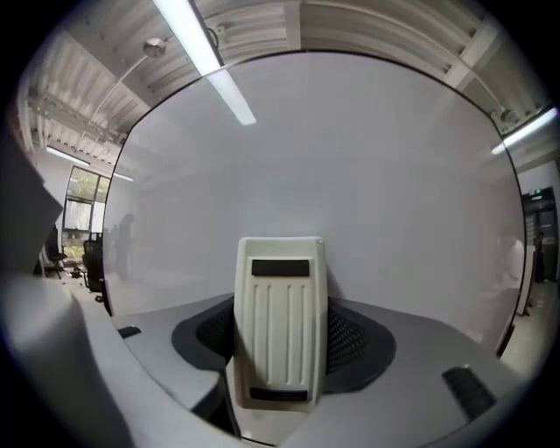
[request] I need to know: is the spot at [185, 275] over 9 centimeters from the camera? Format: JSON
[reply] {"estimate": true}
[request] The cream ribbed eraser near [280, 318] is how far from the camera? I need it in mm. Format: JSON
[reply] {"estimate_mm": 75}
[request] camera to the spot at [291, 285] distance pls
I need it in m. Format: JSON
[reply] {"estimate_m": 0.083}
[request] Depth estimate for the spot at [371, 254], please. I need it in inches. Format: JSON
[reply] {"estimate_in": 4.1}
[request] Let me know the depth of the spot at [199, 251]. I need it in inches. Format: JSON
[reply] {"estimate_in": 4.8}
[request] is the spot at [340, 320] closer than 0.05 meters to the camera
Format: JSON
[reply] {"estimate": false}
